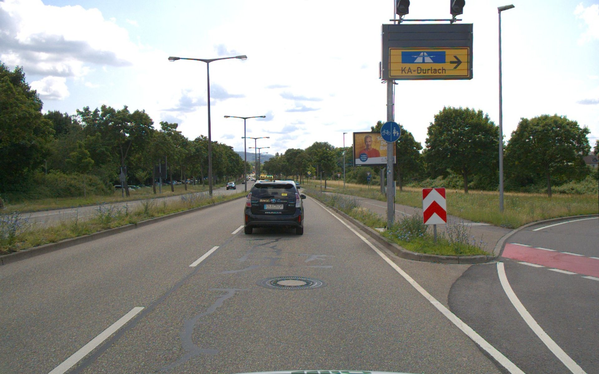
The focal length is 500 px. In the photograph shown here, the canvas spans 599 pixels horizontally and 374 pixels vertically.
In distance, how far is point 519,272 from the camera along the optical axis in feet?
30.3

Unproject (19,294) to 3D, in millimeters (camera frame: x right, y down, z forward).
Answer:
(-3938, 1453, 6969)

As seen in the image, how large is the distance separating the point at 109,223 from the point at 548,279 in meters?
11.6

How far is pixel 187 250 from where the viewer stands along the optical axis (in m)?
11.6

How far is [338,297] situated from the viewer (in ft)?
22.5

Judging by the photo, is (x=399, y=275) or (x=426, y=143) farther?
(x=426, y=143)

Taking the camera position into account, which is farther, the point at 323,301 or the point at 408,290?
the point at 408,290

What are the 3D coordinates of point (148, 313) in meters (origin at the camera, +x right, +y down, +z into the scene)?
(-1.80, 1.42, 5.80)

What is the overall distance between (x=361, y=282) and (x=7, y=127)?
110ft

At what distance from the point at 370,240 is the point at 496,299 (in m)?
7.15

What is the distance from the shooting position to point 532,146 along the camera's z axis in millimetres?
69825

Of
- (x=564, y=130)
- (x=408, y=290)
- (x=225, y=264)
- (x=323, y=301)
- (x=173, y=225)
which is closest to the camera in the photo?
(x=323, y=301)

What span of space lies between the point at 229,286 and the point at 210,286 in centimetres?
28

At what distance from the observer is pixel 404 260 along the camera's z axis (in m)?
10.2

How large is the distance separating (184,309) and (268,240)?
292 inches

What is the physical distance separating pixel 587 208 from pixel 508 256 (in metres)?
19.6

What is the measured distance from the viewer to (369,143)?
4303 centimetres

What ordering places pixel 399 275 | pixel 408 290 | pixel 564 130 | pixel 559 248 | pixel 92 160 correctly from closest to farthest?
pixel 408 290 → pixel 399 275 → pixel 559 248 → pixel 92 160 → pixel 564 130

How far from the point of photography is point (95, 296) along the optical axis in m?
6.72

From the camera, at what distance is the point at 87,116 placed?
2237 inches

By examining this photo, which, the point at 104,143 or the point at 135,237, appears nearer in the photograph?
the point at 135,237

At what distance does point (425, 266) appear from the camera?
9464 mm

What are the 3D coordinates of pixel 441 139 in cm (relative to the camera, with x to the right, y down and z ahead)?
(1892, -586, 6924)
